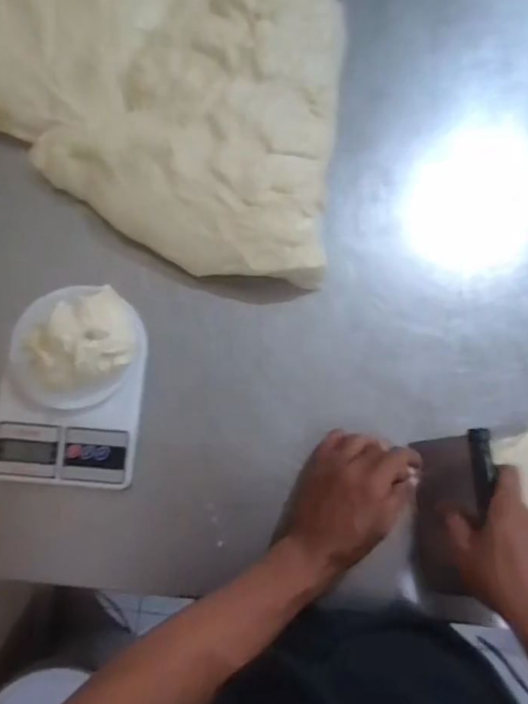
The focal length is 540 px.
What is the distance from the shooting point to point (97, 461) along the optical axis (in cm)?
57.0

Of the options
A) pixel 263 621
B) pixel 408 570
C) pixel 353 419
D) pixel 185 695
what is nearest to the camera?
pixel 185 695

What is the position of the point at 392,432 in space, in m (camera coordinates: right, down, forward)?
(0.145, 0.091, 0.615)

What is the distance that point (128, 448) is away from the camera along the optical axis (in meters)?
0.57

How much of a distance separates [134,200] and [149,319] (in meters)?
0.14

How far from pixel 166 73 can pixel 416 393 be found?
1.568 feet

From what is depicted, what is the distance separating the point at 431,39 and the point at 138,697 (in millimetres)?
824

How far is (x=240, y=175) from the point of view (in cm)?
58.8

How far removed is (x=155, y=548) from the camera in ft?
1.81

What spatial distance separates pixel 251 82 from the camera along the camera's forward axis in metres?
0.63

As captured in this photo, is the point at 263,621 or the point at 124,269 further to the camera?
the point at 124,269

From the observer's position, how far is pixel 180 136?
0.60m

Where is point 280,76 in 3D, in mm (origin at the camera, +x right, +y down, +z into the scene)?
(19, -328, 635)

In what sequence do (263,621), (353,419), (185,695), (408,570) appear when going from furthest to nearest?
(353,419) → (408,570) → (263,621) → (185,695)

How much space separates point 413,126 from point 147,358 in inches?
17.86

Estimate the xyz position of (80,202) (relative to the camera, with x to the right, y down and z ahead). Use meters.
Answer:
(-0.227, -0.185, 0.655)

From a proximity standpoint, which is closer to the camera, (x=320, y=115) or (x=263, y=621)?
(x=263, y=621)

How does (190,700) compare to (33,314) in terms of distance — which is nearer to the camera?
(190,700)

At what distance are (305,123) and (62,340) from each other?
369 mm

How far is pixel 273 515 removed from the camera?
0.58 m

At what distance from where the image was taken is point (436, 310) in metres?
0.64

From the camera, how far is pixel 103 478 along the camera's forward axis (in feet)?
1.86

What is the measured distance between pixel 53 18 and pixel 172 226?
0.31 meters
